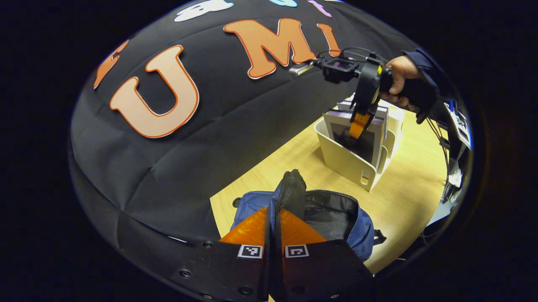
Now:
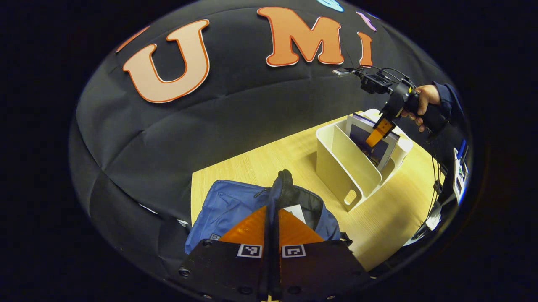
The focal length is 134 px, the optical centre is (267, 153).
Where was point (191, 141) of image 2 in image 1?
[201, 167]
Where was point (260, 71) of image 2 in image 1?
[245, 86]
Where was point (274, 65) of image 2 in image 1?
[256, 77]
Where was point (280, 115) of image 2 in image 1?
[276, 123]
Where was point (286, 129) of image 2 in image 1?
[286, 134]
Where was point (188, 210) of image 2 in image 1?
[215, 232]
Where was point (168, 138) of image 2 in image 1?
[178, 168]
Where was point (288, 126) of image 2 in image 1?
[287, 131]
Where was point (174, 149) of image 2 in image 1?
[187, 178]
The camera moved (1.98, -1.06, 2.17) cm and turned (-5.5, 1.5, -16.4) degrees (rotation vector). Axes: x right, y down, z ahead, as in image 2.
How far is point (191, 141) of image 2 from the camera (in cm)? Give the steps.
Same point in image 1: (201, 167)
Lens distortion: too large to triangulate
Depth ≈ 47.0 cm
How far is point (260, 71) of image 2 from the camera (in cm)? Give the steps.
Same point in image 1: (245, 86)
Lens distortion: too large to triangulate
Depth ≈ 35.7 cm
